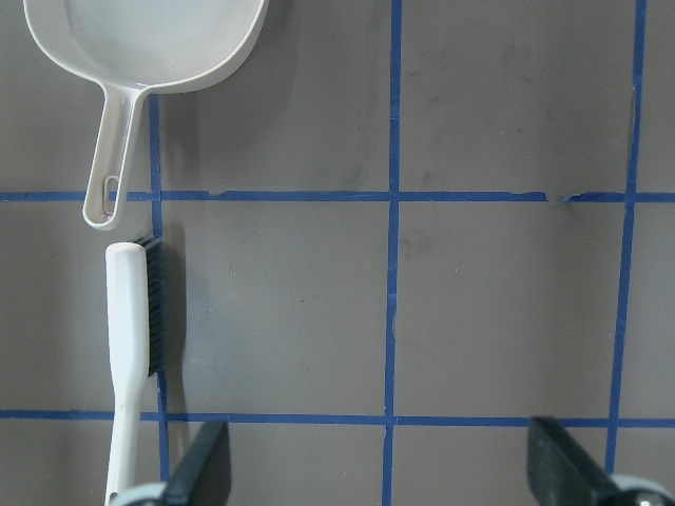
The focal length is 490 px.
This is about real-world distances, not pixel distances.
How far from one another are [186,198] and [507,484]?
45.9 centimetres

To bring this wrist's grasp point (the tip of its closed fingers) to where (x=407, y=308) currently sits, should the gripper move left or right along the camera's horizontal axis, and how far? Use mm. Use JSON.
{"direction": "right", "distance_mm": 56}

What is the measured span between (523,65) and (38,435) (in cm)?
64.8

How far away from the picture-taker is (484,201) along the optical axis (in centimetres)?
49.5

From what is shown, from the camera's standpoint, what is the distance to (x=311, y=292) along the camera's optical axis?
511mm

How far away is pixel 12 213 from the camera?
1.670 feet

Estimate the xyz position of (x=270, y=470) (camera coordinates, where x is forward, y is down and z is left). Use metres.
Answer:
(0.534, 0.242, 0.080)

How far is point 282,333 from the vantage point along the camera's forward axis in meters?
0.52

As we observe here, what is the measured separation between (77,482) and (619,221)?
25.48 inches

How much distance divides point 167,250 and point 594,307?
0.45 metres

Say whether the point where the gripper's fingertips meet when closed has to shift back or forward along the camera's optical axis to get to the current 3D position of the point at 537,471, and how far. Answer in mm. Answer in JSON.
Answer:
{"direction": "back", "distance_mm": 21}

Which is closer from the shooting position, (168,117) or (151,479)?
(168,117)

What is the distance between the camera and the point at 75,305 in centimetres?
51.9

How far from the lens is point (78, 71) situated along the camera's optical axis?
0.45 meters

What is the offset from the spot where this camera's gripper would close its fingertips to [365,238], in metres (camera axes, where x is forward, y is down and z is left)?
(0.343, -0.071, -0.011)

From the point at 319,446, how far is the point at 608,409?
0.31 metres

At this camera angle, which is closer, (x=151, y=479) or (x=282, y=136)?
(x=282, y=136)

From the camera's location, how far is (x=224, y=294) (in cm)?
51.3

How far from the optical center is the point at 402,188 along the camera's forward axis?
1.626 feet

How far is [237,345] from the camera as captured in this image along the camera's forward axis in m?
0.52

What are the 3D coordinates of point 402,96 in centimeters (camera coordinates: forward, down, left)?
(48.5, -15.3, -5.8)

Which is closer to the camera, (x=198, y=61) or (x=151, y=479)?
(x=198, y=61)

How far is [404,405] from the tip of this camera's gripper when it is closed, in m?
0.38

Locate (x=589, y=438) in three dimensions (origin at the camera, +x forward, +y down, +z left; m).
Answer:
(0.519, 0.202, -0.262)

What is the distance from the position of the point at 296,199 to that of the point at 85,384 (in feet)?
1.01
